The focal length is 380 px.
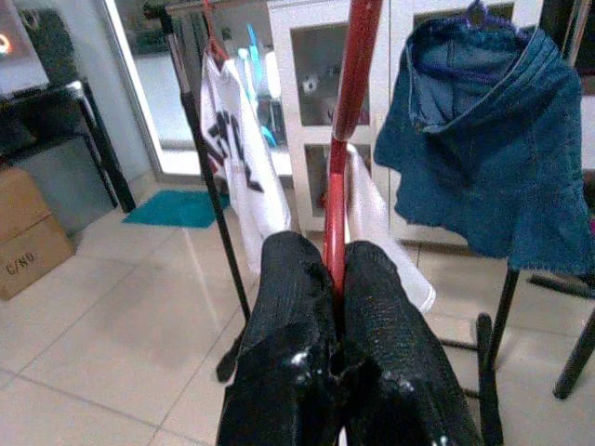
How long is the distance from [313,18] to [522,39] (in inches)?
25.98

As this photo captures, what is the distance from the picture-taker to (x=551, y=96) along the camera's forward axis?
0.468 m

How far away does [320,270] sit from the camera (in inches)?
3.10

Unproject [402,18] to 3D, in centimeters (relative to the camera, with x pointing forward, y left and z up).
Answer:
(96.5, -26.6, 51.3)

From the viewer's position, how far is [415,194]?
752mm

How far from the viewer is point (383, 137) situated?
78.9 cm

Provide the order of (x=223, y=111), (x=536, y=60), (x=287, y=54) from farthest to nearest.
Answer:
1. (x=287, y=54)
2. (x=223, y=111)
3. (x=536, y=60)

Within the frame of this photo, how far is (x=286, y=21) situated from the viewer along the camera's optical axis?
1.063 metres

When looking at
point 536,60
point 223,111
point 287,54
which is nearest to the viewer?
point 536,60

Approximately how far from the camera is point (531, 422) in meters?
0.854

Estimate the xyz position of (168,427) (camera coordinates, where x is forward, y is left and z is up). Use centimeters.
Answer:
(92.2, 31.9, -51.7)

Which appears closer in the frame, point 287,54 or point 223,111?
point 223,111

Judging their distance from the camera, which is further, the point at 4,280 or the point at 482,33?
the point at 4,280

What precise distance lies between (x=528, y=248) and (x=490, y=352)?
463 millimetres

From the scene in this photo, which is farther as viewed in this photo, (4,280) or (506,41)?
(4,280)

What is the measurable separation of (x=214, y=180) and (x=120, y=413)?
65.8 centimetres

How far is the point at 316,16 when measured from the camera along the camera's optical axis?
1.030 m

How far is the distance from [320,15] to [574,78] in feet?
2.435

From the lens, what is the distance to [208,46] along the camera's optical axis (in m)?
0.713

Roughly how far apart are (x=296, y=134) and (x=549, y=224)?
838 millimetres

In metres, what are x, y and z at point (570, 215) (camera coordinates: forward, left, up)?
(0.513, -0.371, 0.004)

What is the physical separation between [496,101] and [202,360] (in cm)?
96.2

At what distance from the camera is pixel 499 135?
0.542 meters
